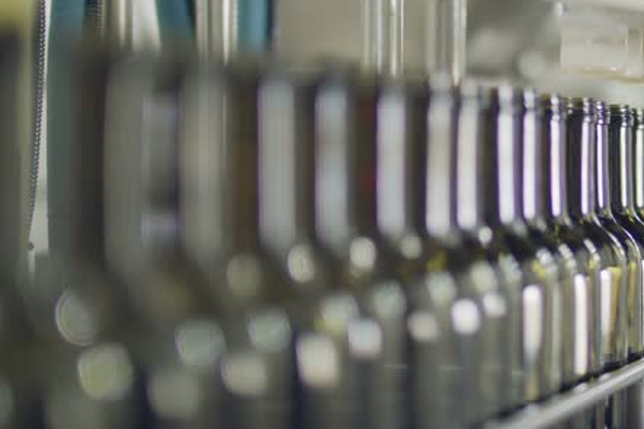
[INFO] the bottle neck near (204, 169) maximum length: 90 millimeters
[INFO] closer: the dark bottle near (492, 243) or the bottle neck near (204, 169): the bottle neck
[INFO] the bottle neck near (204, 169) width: 33 millimeters
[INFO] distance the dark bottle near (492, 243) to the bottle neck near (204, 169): 232 millimeters
